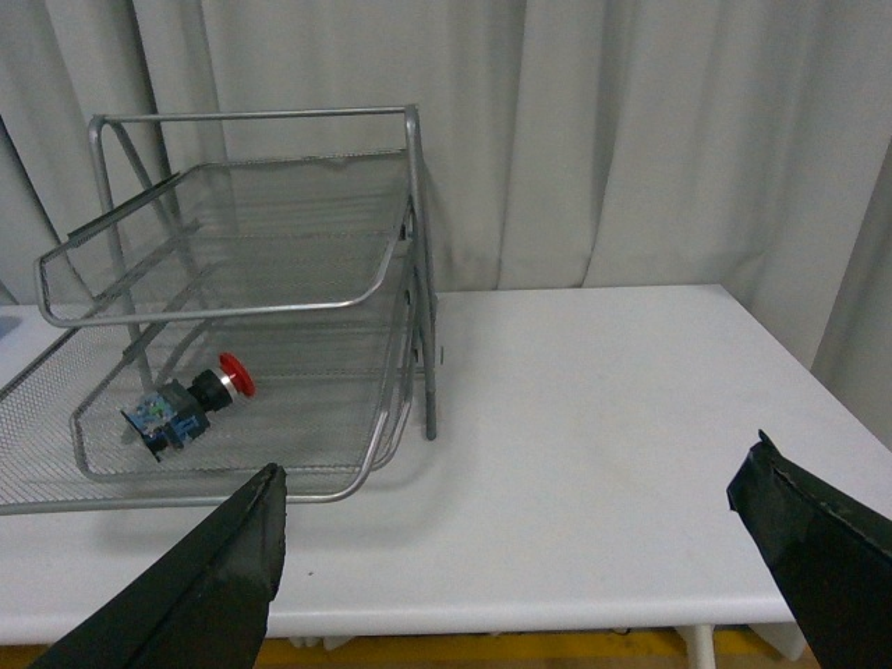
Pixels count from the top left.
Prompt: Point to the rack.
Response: (356, 481)

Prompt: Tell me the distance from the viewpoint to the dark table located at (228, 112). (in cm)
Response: Not found

